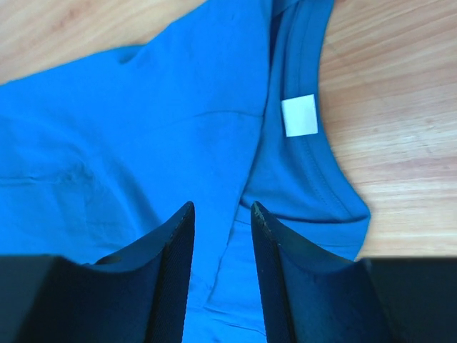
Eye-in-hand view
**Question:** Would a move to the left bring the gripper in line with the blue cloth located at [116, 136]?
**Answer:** Yes

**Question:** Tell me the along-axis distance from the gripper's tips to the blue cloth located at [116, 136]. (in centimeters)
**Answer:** 11cm

